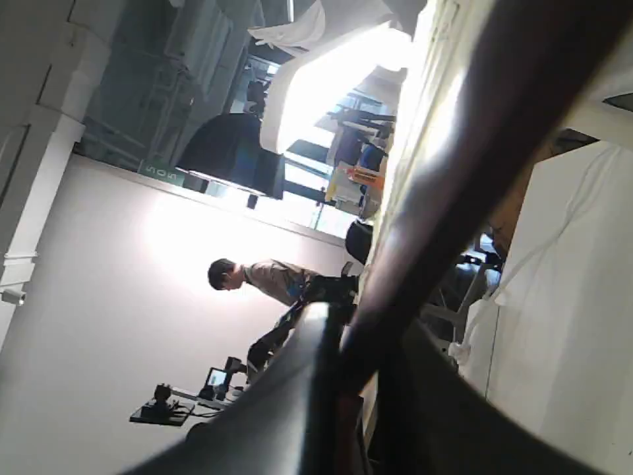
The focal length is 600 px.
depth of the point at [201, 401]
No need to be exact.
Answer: ~86in
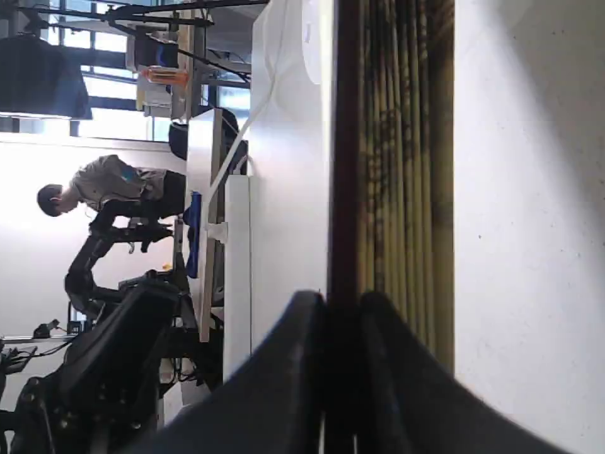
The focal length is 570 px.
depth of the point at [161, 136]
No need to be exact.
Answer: ~167in
